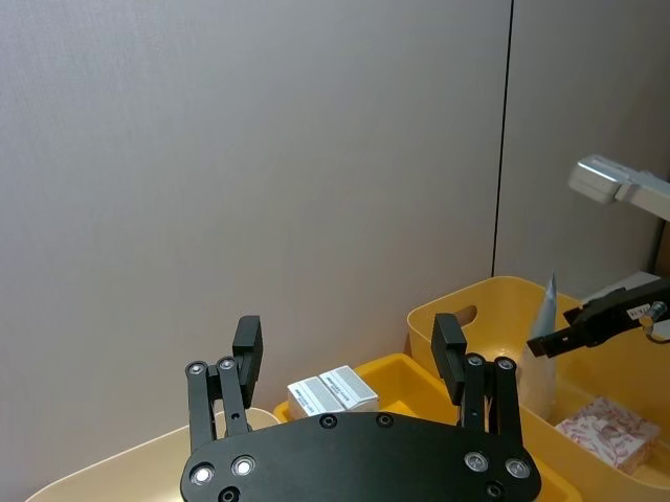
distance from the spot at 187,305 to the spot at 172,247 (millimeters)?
60
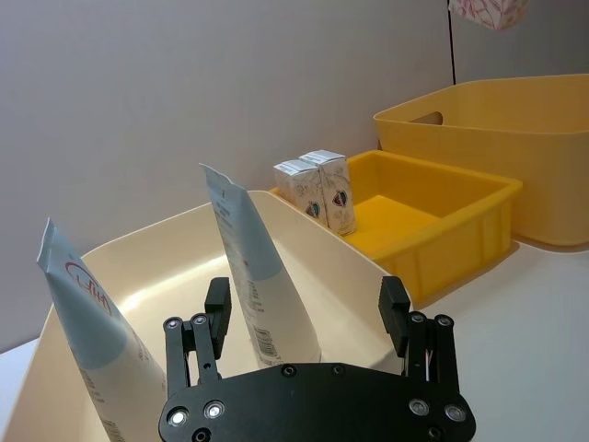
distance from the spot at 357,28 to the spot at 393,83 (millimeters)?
96
